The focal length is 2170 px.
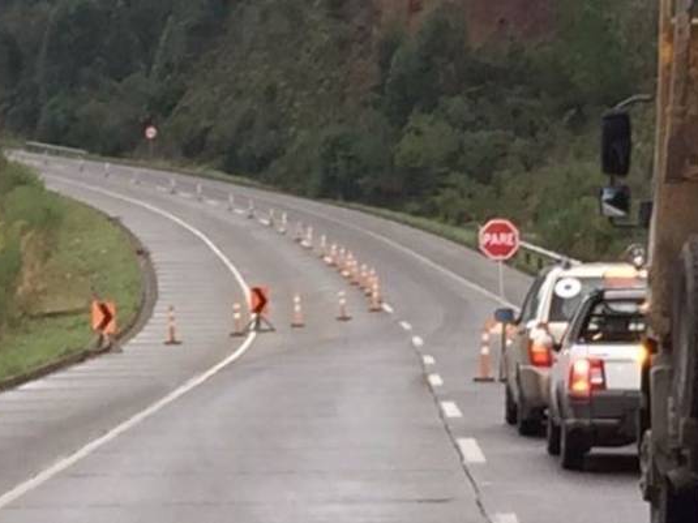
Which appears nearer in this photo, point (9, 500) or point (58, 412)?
point (9, 500)

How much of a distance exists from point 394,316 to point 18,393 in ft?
72.9

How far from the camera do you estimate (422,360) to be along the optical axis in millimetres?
37423

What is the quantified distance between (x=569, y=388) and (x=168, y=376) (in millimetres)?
17884

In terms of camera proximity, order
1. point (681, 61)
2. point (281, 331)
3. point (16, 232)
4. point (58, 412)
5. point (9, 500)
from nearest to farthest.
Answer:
point (681, 61) → point (9, 500) → point (58, 412) → point (281, 331) → point (16, 232)

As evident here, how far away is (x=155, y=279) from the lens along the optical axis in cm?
6183

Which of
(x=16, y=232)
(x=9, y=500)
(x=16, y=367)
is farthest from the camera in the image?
(x=16, y=232)

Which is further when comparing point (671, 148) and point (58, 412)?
point (58, 412)

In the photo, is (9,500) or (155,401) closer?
(9,500)

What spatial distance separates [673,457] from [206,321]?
4087 centimetres

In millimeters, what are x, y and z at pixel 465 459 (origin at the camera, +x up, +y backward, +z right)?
(-1731, -18956, 1013)

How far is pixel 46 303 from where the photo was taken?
57493mm

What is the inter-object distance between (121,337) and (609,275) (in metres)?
27.0

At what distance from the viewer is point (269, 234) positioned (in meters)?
77.6

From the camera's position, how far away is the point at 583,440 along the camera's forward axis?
1772 centimetres

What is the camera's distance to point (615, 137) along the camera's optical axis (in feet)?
41.4

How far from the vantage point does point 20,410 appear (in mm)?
27076

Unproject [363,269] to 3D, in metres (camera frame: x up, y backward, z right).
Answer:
(-0.23, -63.97, 0.42)

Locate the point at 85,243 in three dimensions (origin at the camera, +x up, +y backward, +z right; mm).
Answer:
(600, -71504, -8653)

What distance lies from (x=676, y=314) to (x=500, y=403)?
15968 mm

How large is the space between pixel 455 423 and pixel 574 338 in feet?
18.7

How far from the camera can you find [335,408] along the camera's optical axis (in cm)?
2585

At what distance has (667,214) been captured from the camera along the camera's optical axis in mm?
11696
